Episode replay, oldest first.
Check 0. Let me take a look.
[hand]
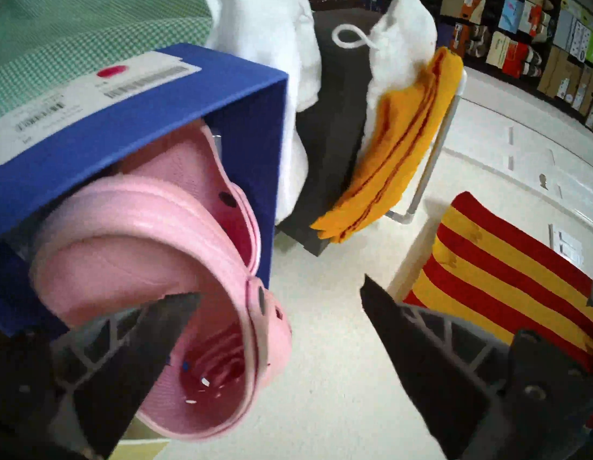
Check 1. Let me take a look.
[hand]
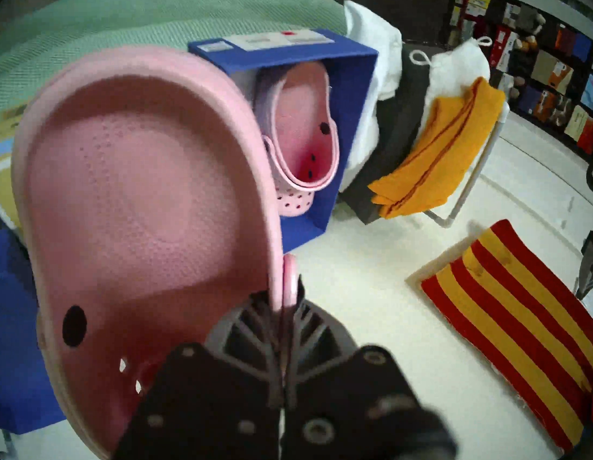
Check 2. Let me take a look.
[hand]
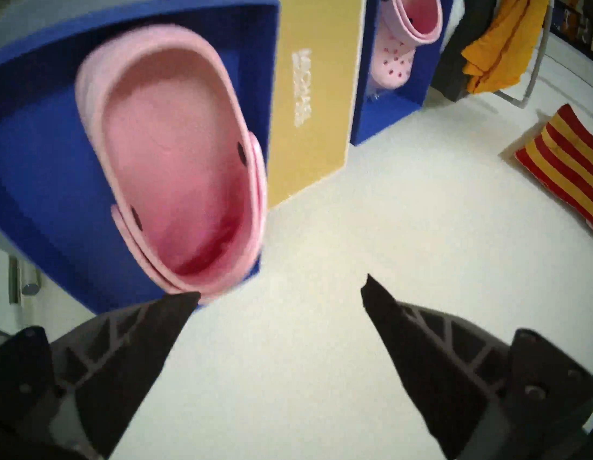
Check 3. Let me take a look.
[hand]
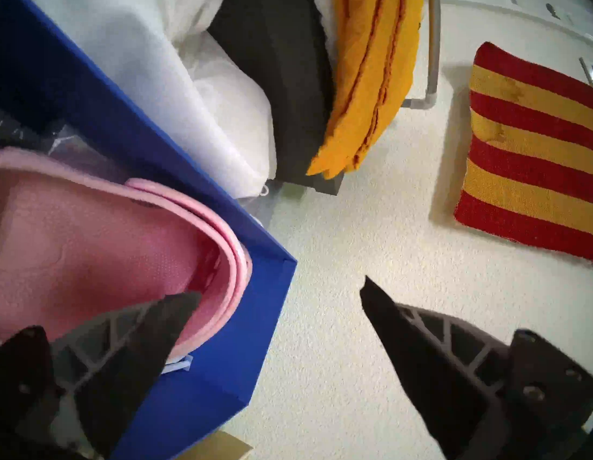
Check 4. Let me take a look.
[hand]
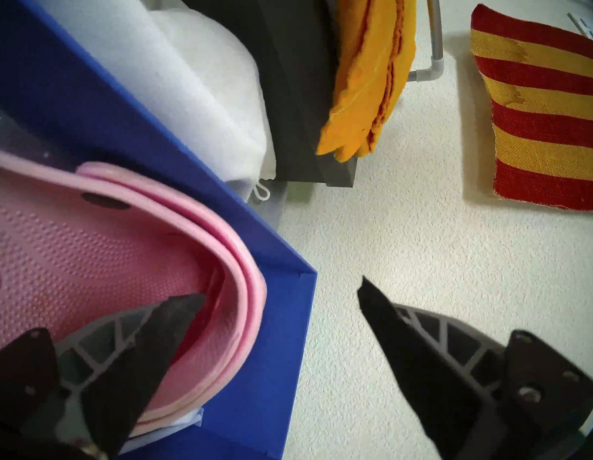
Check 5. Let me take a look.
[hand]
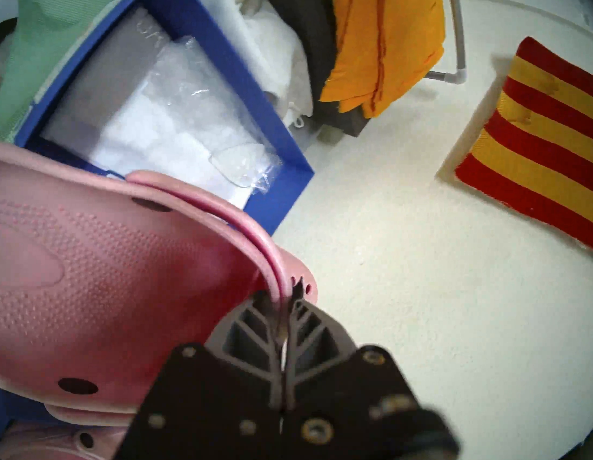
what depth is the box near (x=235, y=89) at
around 26.9 cm
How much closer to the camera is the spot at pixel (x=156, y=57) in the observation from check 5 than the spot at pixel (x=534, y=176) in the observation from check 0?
62.0 cm
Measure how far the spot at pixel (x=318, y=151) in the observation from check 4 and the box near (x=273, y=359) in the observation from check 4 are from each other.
around 17.1 cm
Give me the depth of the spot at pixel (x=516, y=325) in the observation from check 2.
around 29.7 cm
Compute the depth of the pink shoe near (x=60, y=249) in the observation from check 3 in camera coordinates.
around 10.4 cm
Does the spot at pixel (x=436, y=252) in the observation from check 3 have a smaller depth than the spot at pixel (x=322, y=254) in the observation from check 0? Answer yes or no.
yes
